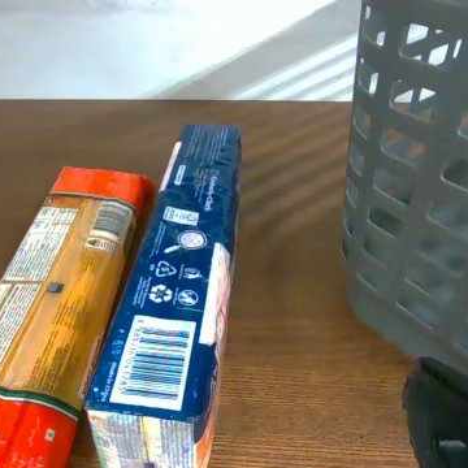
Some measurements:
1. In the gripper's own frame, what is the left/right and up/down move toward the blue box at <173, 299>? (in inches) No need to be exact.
left 1 inch; down 2 inches
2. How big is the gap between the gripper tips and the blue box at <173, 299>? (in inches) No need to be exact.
around 5 inches
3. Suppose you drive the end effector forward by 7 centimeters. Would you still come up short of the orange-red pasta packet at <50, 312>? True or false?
true
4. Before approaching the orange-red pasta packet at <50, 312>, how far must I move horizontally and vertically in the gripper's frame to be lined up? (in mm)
left 95 millimeters; down 88 millimeters
